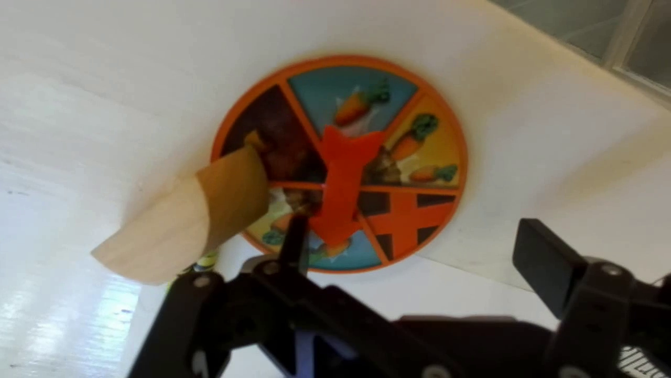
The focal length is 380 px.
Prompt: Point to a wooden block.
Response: <172, 235>

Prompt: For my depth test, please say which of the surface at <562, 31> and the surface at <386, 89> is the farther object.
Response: The surface at <562, 31>

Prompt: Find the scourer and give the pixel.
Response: Not in the image

